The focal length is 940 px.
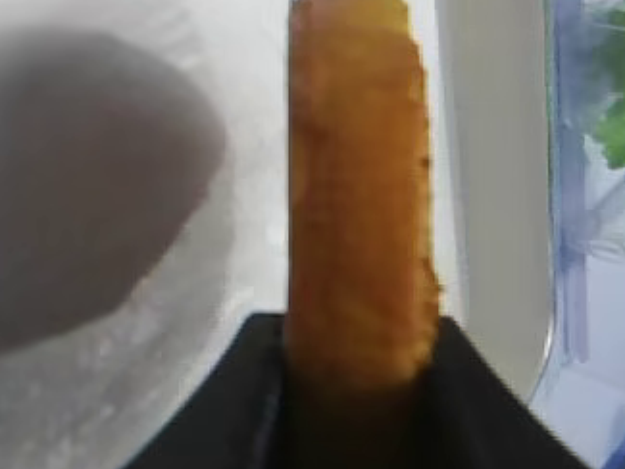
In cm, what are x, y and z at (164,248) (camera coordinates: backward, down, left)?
(-19.3, 0.3, 3.0)

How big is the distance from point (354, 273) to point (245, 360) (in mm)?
15

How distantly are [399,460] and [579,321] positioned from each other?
0.262 meters

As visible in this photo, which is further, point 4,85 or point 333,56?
point 4,85

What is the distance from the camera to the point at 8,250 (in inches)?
6.60

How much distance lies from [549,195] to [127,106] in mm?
128

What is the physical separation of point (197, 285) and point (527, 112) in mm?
101

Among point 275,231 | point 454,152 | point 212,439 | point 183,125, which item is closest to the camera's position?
point 212,439

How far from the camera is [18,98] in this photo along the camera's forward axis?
0.160 meters

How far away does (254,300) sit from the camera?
218 millimetres

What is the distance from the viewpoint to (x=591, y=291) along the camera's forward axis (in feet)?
1.145

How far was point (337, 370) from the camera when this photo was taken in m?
0.103

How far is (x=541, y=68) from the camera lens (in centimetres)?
23.6

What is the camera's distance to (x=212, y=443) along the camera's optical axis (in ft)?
0.284

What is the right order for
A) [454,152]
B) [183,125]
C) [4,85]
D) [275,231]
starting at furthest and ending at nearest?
[454,152]
[275,231]
[183,125]
[4,85]

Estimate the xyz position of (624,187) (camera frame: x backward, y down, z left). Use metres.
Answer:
(-0.321, -0.016, -0.107)

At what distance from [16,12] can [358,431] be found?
0.093m

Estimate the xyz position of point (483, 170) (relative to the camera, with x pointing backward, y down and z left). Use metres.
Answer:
(-0.260, -0.018, -0.048)

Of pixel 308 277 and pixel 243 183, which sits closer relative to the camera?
pixel 308 277

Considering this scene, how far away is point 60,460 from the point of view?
190mm

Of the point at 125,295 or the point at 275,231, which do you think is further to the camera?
the point at 275,231

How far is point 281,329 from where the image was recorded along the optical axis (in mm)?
112
